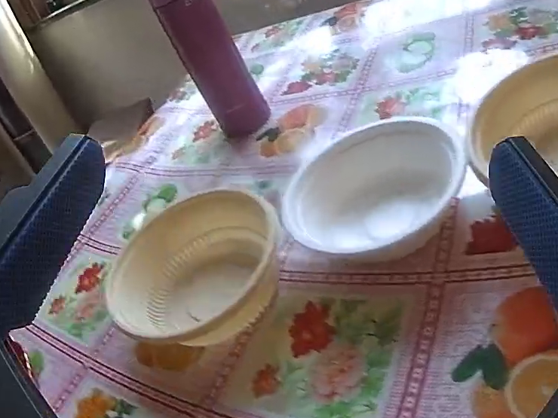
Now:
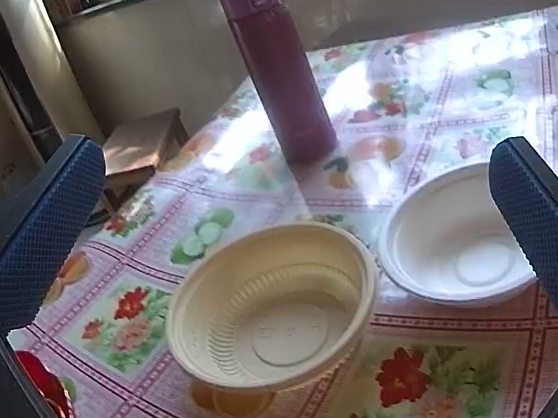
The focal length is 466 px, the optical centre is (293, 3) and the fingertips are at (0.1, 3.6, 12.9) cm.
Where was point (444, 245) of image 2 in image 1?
[353, 204]
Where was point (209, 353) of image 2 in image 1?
[146, 314]
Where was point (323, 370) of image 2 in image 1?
[240, 324]
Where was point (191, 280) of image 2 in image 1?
[126, 251]
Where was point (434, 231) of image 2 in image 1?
[343, 191]
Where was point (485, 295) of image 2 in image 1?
[388, 250]
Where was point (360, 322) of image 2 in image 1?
[259, 277]
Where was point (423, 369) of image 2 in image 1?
[329, 321]
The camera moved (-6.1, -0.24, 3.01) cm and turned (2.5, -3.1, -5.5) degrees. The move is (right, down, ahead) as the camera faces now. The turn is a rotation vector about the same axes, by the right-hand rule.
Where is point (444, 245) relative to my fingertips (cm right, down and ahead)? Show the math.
Same point in image 1: (353, 204)
Lens distortion: too large to triangulate
Depth by eye ≈ 29.2 cm
Right of the camera ≈ 11.0 cm
Down from the camera ≈ 17.6 cm
From the fingertips = (right, down, depth) - fingertips = (11.0, 17.6, 29.2) - (0.1, 3.6, 12.9) = (10.9, 14.0, 16.3) cm
Between the fingers? no
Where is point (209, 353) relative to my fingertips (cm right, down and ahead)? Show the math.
Same point in image 1: (146, 314)
Lens distortion: too large to triangulate
Depth by eye ≈ 24.4 cm
Right of the camera ≈ -5.7 cm
Down from the camera ≈ 23.6 cm
From the fingertips = (right, down, depth) - fingertips = (-5.7, 23.6, 24.4) - (0.1, 3.6, 12.9) = (-5.8, 20.0, 11.5) cm
Between the fingers? no
